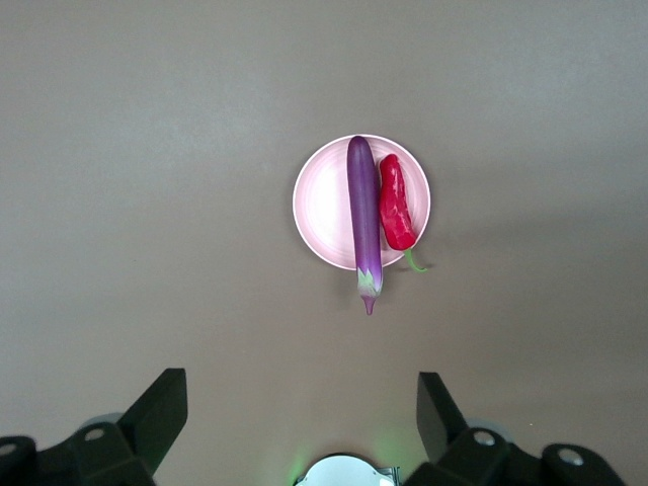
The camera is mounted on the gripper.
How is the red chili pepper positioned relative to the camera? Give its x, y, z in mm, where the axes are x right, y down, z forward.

(94, -44, 543)

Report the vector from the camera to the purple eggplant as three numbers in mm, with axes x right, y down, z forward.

(46, -108, 530)

